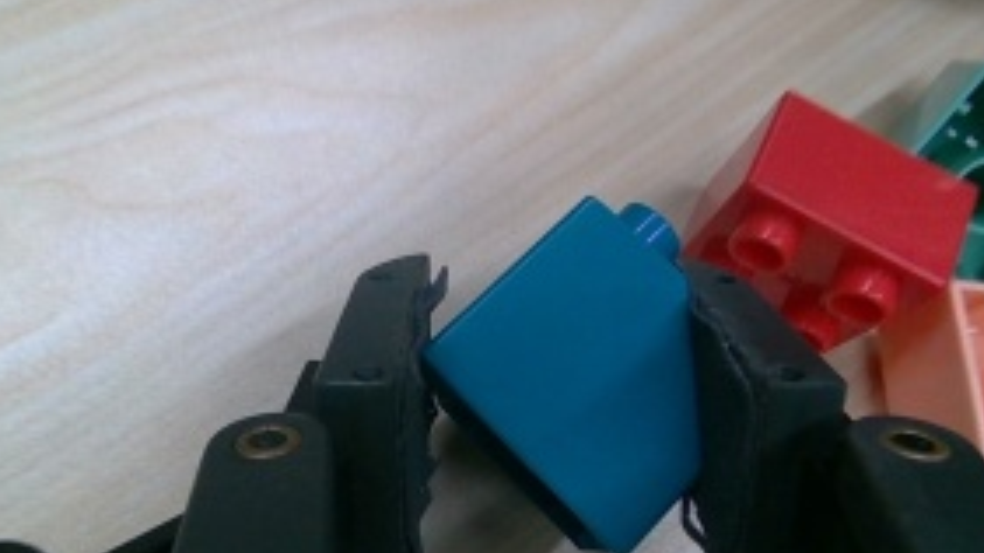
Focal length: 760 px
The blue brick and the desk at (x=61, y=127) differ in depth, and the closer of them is the blue brick.
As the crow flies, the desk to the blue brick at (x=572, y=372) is 4.0 in.
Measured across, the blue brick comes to 1.2 in.
